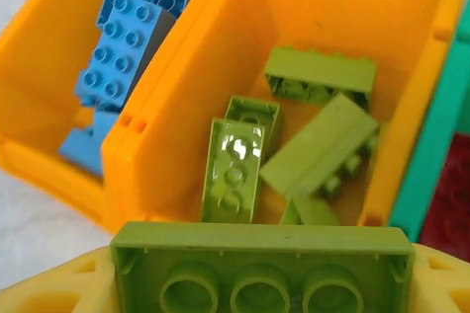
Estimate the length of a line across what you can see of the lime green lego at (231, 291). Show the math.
Real size: about 5.2 cm
Endpoints: (120, 291), (409, 291)
Size in the image = 409 - 120 = 289 px
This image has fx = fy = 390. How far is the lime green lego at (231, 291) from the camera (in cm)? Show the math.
Depth = focal length * real size / size in the image = 390 * 5.2 / 289 = 7.0 cm
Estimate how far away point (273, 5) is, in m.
0.239
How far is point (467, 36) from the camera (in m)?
0.165
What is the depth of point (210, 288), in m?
0.076
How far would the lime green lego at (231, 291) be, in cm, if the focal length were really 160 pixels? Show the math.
Depth = focal length * real size / size in the image = 160 * 5.2 / 289 = 2.9 cm
